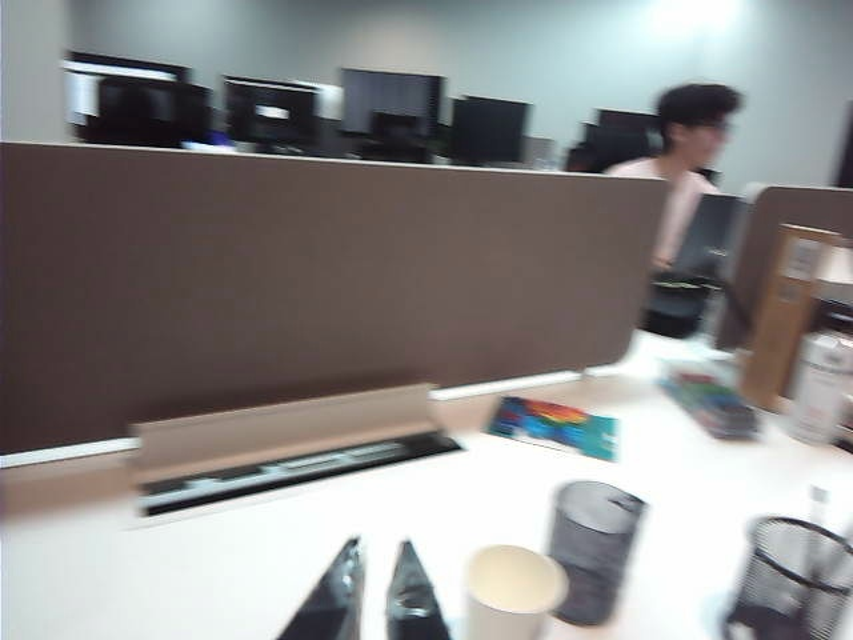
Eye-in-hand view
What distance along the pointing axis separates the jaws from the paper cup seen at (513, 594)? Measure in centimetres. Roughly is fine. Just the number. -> 25
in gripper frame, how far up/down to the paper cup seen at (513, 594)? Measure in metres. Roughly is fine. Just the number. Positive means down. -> 0.34
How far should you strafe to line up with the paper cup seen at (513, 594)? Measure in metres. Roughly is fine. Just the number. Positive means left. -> -0.07
